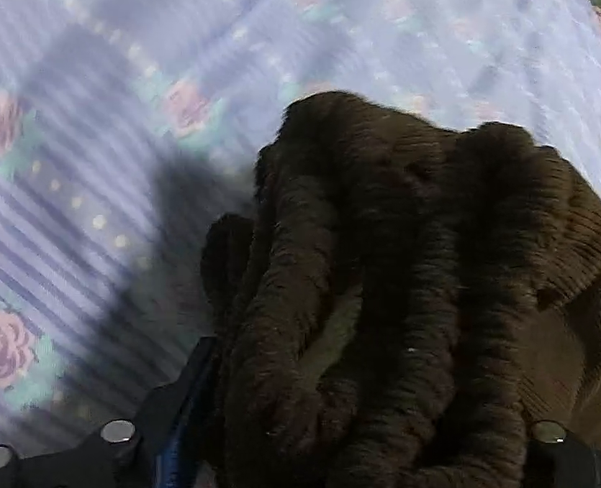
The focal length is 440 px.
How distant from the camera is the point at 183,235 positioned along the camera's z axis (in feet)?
0.459

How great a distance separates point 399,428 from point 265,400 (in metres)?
0.025

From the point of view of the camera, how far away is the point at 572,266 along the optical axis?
8.8cm

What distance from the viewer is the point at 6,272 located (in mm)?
107

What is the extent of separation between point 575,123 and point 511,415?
1.466 ft

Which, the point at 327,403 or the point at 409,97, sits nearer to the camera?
the point at 327,403

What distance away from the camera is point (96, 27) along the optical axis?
13.0 centimetres

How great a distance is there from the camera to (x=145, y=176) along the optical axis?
136 millimetres

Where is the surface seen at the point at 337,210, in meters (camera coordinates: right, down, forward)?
(0.009, -0.008, 0.101)

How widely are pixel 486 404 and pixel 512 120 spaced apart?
0.268m

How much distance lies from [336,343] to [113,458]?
0.168 ft

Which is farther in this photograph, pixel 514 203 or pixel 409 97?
pixel 409 97

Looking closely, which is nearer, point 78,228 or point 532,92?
point 78,228

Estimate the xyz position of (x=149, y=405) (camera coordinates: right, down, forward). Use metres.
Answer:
(-0.033, 0.035, 0.087)

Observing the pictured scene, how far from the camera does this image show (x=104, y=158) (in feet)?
0.421

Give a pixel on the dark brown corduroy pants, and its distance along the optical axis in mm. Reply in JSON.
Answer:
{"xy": [410, 322], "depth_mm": 84}

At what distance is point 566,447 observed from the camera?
0.216 ft

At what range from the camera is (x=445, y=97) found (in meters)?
0.239
